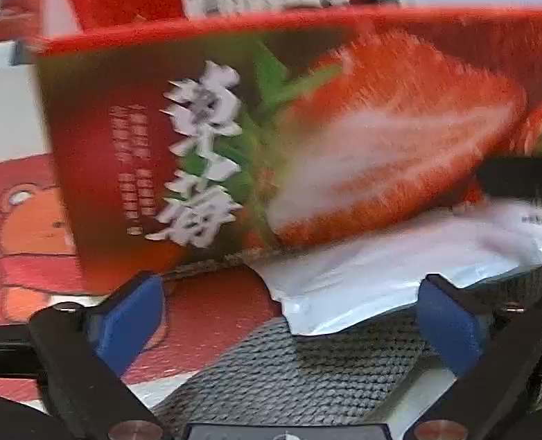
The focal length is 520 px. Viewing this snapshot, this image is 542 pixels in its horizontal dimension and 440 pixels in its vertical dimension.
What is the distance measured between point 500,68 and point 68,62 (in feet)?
0.661

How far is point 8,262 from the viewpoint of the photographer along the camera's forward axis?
0.250m

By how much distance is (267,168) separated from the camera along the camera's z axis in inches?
8.76

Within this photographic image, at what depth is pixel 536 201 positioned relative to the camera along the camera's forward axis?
17.2cm

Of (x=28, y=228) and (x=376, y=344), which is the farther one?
(x=28, y=228)

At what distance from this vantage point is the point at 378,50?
202 millimetres

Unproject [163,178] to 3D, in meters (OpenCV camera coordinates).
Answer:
(-0.043, -0.016, 0.205)

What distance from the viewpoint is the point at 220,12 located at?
0.388 m

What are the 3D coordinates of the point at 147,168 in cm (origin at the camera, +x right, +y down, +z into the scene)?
(-4.8, -2.0, 19.9)

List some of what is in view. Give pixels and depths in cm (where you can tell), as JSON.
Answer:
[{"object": "silvery pouch", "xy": [353, 285]}, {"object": "grey knit cloth", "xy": [297, 366], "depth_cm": 18.8}, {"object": "open strawberry box", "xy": [312, 134], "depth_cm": 21.8}]

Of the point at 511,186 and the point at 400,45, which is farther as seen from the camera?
the point at 400,45

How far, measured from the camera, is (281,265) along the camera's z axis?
0.261 metres

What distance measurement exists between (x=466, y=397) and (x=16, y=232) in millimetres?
260

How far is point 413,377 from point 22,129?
30.4 centimetres

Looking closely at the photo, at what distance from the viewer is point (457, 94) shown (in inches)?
9.31

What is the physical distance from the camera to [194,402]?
0.570 ft

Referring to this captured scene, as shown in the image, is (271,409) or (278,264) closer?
(271,409)

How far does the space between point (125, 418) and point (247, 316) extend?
6.79 inches
